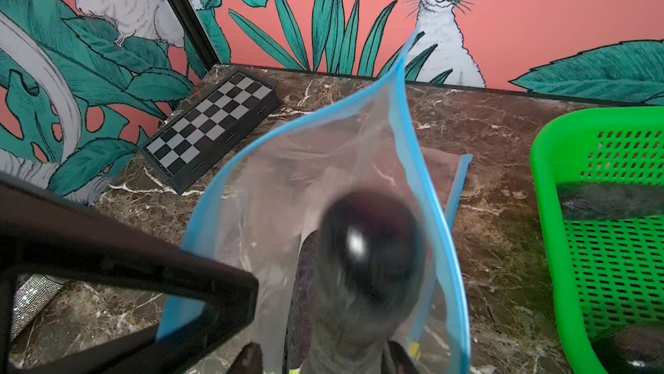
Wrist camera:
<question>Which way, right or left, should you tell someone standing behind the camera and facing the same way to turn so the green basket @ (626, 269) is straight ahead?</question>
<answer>right</answer>
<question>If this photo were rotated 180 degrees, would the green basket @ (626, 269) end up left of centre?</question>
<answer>yes</answer>
